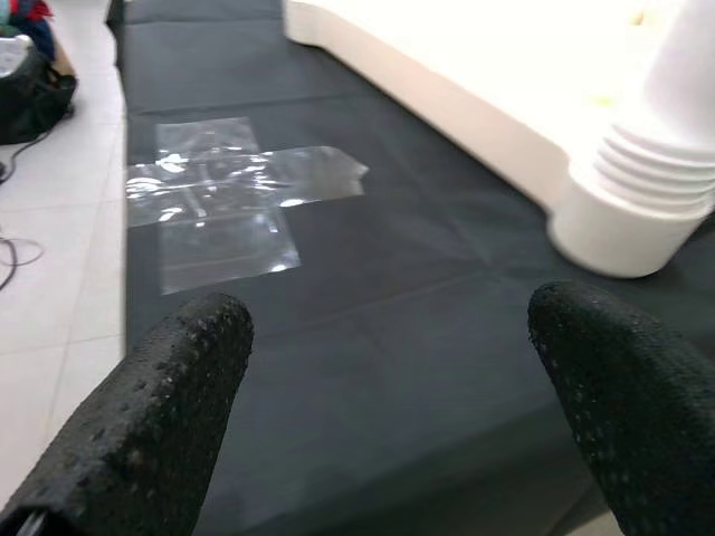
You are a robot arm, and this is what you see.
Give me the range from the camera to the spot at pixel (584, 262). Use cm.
around 21 cm
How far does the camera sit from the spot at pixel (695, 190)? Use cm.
around 18 cm
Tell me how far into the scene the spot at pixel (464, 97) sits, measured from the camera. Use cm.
around 28 cm
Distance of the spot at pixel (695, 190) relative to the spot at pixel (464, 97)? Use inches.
around 6 in
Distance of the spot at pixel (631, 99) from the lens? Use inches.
around 7 in
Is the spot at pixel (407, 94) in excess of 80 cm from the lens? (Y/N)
N
